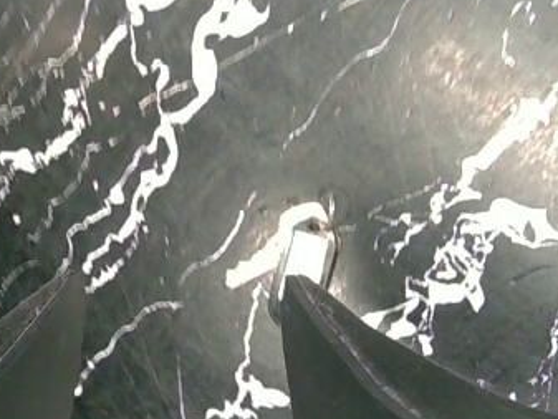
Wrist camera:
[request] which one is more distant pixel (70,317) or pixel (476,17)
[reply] Pixel (476,17).
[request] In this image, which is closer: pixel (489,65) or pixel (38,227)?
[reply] Pixel (489,65).
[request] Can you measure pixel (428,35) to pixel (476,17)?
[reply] About 1.8 centimetres.
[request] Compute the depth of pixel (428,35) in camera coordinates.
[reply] About 25.9 centimetres.
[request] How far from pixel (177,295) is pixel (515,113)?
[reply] About 15.6 centimetres.
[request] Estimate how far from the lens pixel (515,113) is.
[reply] About 25.1 centimetres.
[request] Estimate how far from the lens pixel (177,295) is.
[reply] About 29.0 centimetres.
